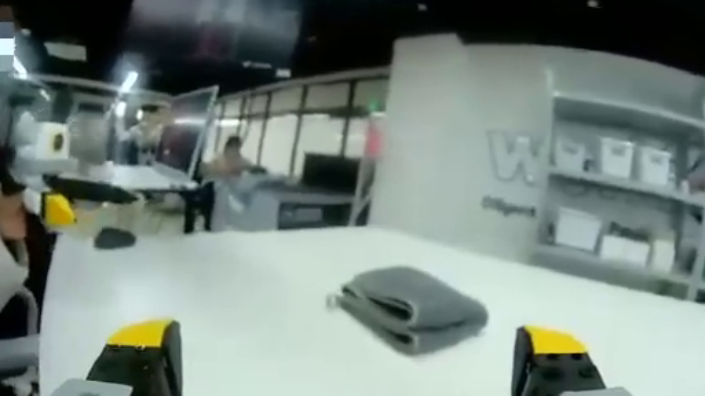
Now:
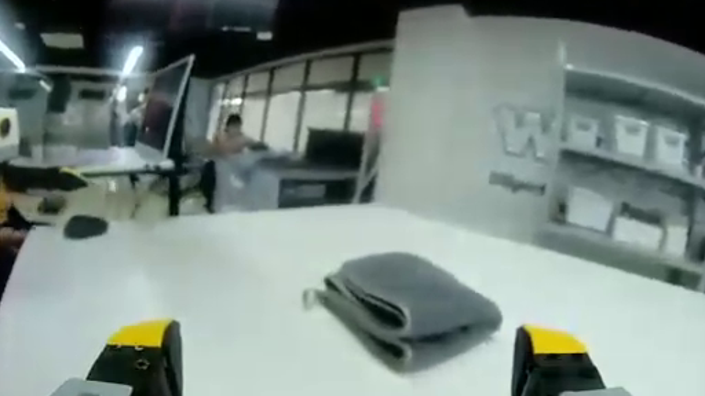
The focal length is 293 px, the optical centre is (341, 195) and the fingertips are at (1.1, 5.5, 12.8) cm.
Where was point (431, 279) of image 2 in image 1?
[432, 287]
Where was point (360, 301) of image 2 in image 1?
[374, 302]
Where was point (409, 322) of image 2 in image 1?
[416, 314]
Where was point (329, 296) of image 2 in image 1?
[347, 300]
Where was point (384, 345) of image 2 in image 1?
[395, 335]
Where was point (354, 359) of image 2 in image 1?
[369, 351]
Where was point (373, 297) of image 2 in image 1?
[386, 298]
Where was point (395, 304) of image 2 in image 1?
[404, 301]
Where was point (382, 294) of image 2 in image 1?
[393, 295]
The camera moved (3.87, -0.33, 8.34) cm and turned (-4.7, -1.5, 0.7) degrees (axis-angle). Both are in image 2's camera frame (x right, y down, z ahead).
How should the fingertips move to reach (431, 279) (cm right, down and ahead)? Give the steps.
Match in image 1: (432, 287)
Lens distortion: too large to triangulate
Depth by eye: about 35.0 cm
Right of the camera: about 11.5 cm
Down from the camera: about 10.7 cm
Offset = (right, down, depth) - fingertips = (11.5, 10.7, 35.0) - (1.1, 5.5, 12.8) = (10.4, 5.2, 22.2) cm
Between the fingers? no
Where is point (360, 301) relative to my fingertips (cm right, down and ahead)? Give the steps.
Match in image 1: (374, 302)
Lens distortion: too large to triangulate
Depth by eye: about 32.0 cm
Right of the camera: about 2.2 cm
Down from the camera: about 12.2 cm
Offset = (right, down, depth) - fingertips = (2.2, 12.2, 32.0) - (1.1, 5.5, 12.8) = (1.1, 6.7, 19.2) cm
Between the fingers? no
